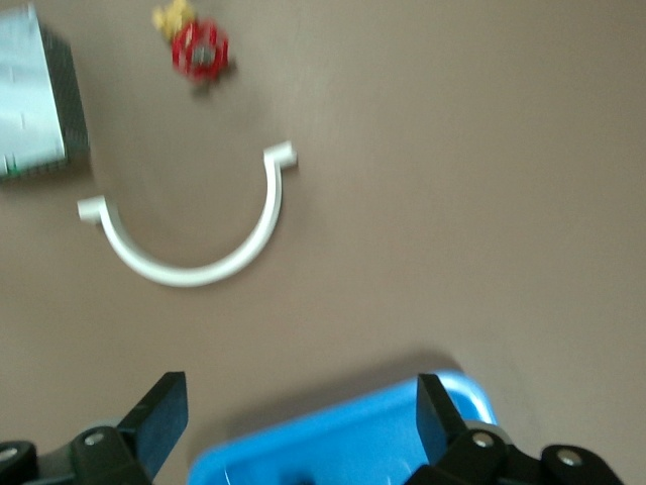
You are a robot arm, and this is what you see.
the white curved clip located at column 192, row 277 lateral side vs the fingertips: Left
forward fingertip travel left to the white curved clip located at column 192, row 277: 7 in
